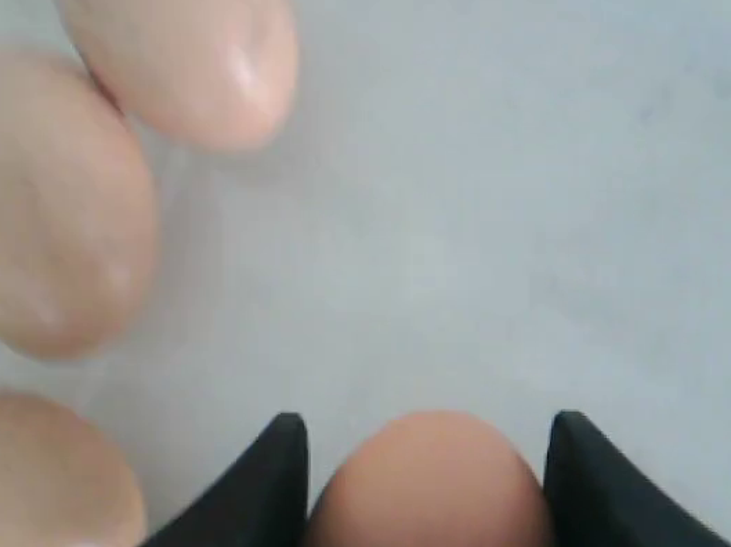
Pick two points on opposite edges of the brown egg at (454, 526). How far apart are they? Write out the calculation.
True size ≈ 3.6 cm
Edge pixels: (310, 526), (550, 526)
Apparent size = 550 − 310 = 240 px
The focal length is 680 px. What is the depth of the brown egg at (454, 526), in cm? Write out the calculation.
Depth = focal length × true size / apparent size = 680 × 3.6 / 240 = 10.2 cm
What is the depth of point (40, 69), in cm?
12.2
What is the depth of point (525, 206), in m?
0.17
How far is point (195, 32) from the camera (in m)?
0.12
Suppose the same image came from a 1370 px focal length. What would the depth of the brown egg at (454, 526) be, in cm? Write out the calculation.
Depth = focal length × true size / apparent size = 1370 × 3.6 / 240 = 20.6 cm
